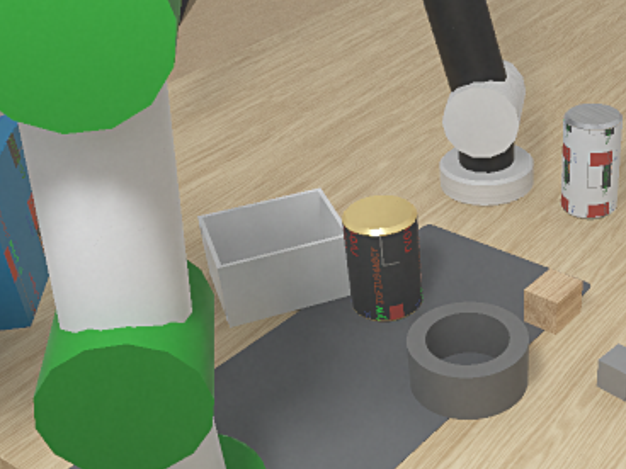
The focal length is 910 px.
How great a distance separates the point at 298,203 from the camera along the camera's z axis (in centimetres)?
101.7

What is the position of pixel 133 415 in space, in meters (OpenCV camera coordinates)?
(-0.111, 0.114, 0.588)

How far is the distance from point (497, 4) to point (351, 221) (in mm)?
1012

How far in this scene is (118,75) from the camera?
47.5cm

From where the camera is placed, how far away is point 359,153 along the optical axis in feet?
4.097

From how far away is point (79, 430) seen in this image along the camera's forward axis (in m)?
0.590

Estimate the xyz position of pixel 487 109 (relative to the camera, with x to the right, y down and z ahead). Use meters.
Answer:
(0.200, -0.143, 1.029)

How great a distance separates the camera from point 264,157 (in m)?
1.271

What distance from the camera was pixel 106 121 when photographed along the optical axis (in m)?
0.487

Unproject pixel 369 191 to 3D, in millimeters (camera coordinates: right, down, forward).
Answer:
(73, -55, 1155)

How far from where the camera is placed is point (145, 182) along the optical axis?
0.536 m

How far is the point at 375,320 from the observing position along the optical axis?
91.3cm

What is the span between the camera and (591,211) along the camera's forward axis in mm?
1025
